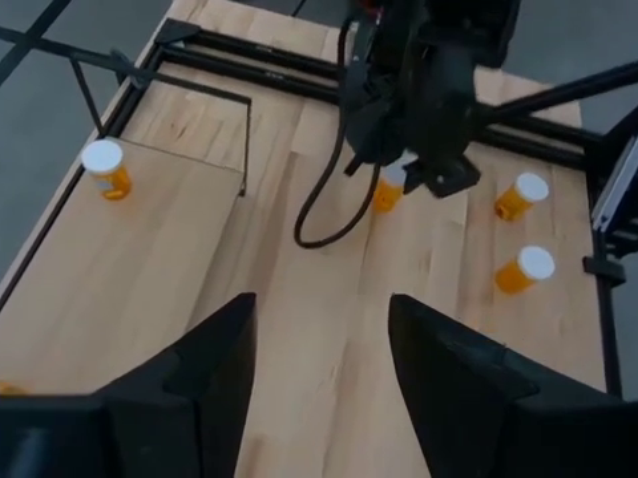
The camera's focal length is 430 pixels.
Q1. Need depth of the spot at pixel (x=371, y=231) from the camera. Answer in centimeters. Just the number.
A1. 61.3

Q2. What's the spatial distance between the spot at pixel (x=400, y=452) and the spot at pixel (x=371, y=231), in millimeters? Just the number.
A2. 281

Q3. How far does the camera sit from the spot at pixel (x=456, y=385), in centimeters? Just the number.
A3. 7.5

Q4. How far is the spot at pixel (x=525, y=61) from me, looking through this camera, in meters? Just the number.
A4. 2.171

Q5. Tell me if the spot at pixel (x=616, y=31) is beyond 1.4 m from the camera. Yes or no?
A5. Yes

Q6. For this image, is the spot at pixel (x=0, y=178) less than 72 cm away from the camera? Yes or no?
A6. No

